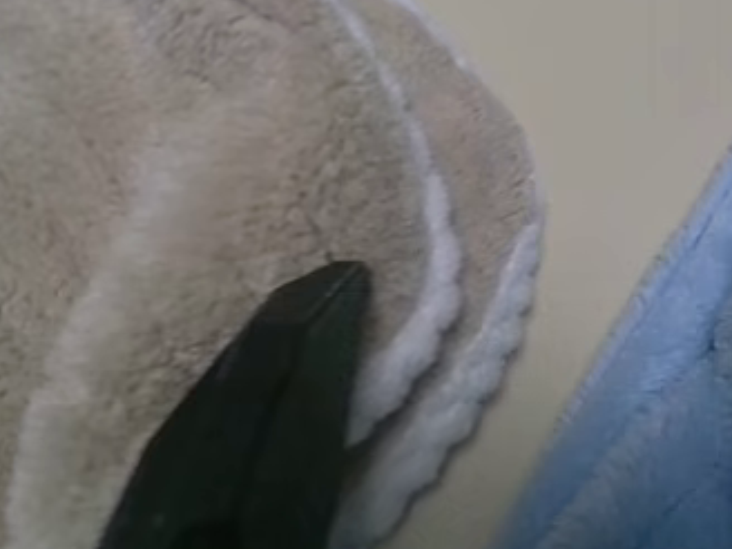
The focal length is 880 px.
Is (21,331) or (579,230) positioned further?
(579,230)

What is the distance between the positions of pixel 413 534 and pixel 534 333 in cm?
4.4

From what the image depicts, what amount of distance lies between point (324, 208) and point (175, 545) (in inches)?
2.96

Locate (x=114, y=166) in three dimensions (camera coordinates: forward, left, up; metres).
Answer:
(0.141, 0.039, 0.017)

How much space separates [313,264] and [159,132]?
33 millimetres

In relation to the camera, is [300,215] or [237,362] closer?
[237,362]

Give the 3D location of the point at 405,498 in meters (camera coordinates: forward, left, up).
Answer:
(0.144, -0.007, -0.036)

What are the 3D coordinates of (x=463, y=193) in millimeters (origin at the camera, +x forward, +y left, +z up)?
(149, -17, 14)

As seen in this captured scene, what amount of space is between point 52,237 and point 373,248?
0.158 feet

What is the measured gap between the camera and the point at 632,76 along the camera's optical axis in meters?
0.198

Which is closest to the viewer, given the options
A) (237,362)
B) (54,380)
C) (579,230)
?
(237,362)

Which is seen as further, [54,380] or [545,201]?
[545,201]

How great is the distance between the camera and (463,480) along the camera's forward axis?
151 millimetres

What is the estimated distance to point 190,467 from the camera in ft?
0.262

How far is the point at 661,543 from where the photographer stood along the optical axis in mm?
121

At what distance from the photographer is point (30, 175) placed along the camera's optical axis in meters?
0.140

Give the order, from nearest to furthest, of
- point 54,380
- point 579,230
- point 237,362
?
1. point 237,362
2. point 54,380
3. point 579,230

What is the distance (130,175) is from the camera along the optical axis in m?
0.141

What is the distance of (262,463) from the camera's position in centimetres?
8.1

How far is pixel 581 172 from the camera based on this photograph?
183 mm

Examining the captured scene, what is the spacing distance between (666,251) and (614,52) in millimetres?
53

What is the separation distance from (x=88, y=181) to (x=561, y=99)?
0.333 ft

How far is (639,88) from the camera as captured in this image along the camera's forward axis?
19.7cm
